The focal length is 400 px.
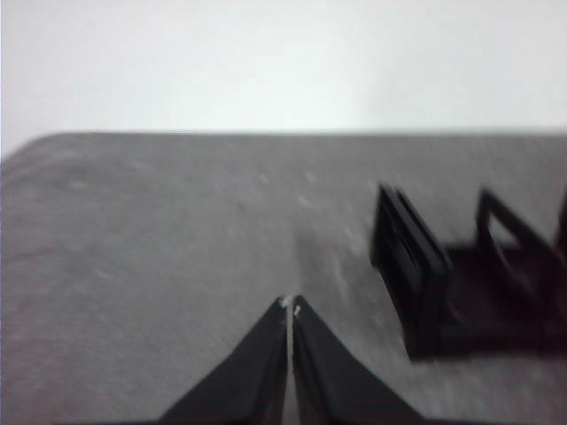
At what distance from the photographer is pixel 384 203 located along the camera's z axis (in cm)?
34.0

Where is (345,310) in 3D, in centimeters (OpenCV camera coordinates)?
(4.4, 7.8, 32.4)

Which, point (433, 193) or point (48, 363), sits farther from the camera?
point (433, 193)

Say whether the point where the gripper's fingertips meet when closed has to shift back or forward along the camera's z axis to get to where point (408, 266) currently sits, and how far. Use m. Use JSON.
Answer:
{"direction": "forward", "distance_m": 0.177}

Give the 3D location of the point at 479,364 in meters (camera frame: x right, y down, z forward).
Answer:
(0.131, 0.105, 0.280)

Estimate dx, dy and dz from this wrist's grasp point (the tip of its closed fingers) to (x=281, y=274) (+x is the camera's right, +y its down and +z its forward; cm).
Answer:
(-0.9, 2.6, 24.0)

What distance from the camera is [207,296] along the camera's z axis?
0.337 meters

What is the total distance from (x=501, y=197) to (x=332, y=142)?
11.31 inches

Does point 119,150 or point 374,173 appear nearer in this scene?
point 374,173

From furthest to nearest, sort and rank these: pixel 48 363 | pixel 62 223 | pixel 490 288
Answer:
1. pixel 62 223
2. pixel 490 288
3. pixel 48 363

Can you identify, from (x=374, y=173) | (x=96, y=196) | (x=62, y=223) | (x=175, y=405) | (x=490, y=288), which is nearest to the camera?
(x=175, y=405)

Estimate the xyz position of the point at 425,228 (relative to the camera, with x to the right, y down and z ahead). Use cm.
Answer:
(9.6, 1.1, 28.5)

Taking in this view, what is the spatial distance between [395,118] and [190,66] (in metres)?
0.367

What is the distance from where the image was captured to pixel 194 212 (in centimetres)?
46.5

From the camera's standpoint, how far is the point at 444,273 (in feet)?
0.810

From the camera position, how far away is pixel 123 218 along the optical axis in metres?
0.454

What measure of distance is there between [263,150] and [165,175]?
170mm

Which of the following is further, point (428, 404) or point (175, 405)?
point (428, 404)

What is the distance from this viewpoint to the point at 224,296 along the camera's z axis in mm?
337

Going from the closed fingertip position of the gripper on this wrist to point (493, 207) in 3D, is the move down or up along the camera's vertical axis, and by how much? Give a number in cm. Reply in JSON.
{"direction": "up", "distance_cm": 3.4}

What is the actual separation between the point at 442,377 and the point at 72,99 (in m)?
0.701

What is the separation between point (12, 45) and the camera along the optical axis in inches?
25.37

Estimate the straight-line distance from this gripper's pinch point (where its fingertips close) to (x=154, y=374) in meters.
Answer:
0.187

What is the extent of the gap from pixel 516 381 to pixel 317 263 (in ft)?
0.587

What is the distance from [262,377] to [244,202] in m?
0.416

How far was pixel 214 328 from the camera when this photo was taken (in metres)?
0.304

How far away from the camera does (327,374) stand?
0.079m
